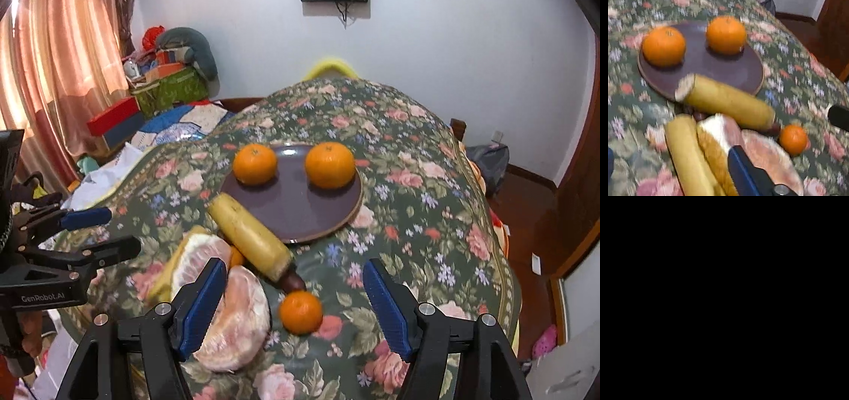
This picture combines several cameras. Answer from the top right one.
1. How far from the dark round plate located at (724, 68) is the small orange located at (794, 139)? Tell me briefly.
Looks like 15.6 centimeters.
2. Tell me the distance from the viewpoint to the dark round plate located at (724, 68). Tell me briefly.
Looks like 32.3 centimeters.
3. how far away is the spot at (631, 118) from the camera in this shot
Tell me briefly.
About 21.3 centimeters from the camera.
